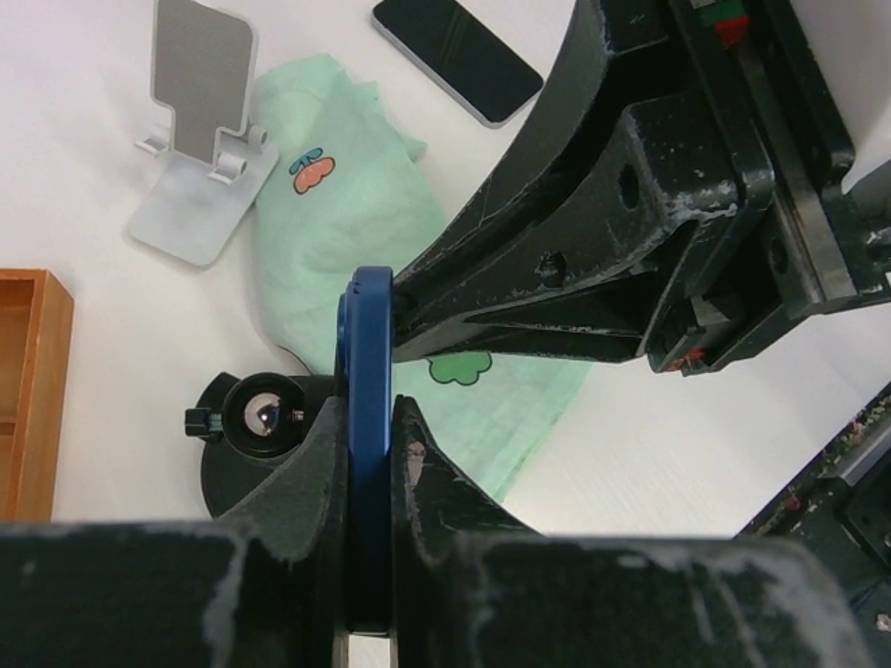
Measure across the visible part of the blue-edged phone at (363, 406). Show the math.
Physical size ≈ 6.6 cm
Opposite edges: (362, 632), (365, 267)
Size in pixels = √((365 - 362)² + (632 - 267)²) = 365 px
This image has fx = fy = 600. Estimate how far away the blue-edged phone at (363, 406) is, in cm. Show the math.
Depth = focal length × physical size / size in pixels = 600 × 6.6 / 365 = 10.8 cm
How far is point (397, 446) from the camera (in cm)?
10.9
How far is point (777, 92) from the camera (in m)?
0.10
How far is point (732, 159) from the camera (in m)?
0.09
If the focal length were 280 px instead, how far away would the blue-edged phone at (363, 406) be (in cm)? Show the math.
Depth = focal length × physical size / size in pixels = 280 × 6.6 / 365 = 5.1 cm
